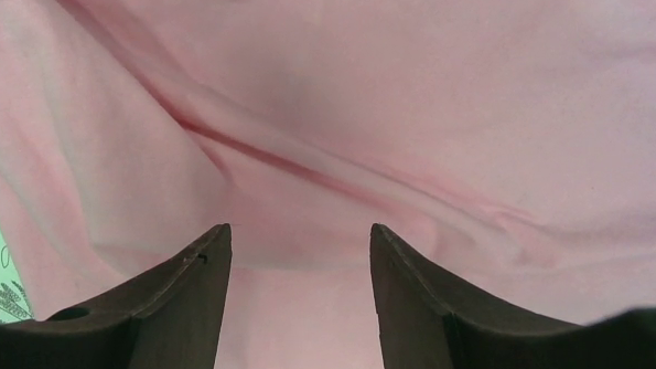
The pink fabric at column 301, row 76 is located 3.3 in from the end effector's fingertips.
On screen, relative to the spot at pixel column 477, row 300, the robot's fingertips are higher.
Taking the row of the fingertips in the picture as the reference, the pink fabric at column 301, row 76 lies above it.
